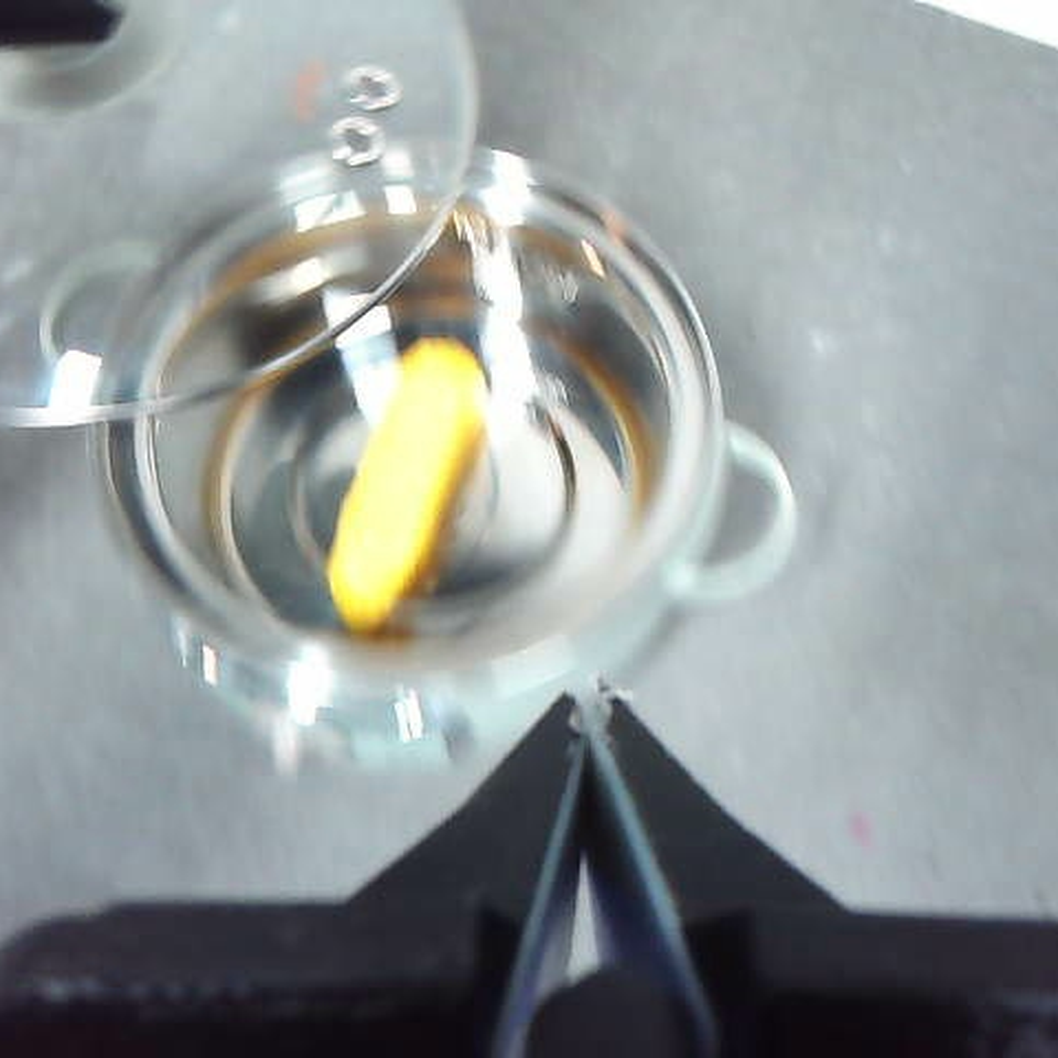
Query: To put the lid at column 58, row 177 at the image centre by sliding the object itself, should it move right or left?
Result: Right
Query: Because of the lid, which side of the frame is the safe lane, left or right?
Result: Right
